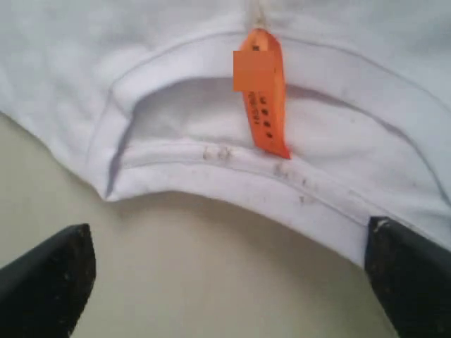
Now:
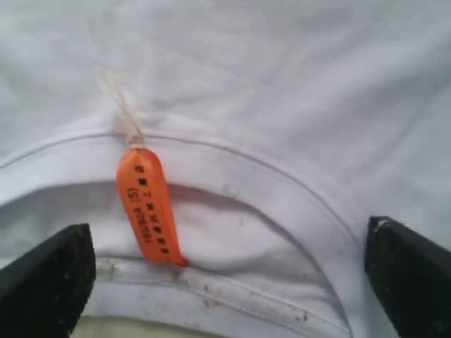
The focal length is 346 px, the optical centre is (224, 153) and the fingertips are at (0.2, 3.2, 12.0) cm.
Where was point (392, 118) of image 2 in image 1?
out of view
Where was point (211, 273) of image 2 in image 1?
[311, 170]
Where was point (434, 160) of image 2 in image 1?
out of view
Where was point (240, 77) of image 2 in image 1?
out of view
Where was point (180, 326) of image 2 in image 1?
[273, 220]
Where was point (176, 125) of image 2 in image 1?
[304, 27]
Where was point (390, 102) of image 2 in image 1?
out of view
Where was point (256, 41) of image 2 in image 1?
out of view
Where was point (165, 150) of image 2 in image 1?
[291, 51]
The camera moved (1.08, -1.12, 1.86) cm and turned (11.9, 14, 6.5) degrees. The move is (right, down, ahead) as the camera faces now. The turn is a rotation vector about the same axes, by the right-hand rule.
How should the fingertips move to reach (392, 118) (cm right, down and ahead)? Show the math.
Match in image 1: out of view, so can't triangulate
Depth by eye ≈ 12.8 cm
Right of the camera = (x − centre x) × depth / focal length = (392 − 224) × 12.8 / 346 = 6.2 cm
Down from the camera = (y − centre y) × depth / focal length = (118 − 153) × 12.8 / 346 = -1.3 cm
From the fingertips = (right, down, depth) − fingertips = (6.2, -1.3, 12.8) − (0.2, 3.2, 12.0) = (6.0, -4.5, 0.8) cm
Between the fingers? no
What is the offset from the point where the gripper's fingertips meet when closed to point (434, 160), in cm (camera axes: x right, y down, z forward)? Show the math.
Match in image 1: out of view, so can't triangulate
Depth by eye ≈ 12.8 cm
Right of the camera = (x − centre x) × depth / focal length = (434 − 224) × 12.8 / 346 = 7.8 cm
Down from the camera = (y − centre y) × depth / focal length = (160 − 153) × 12.8 / 346 = 0.3 cm
From the fingertips = (right, down, depth) − fingertips = (7.8, 0.3, 12.8) − (0.2, 3.2, 12.0) = (7.6, -2.9, 0.8) cm
Between the fingers? no
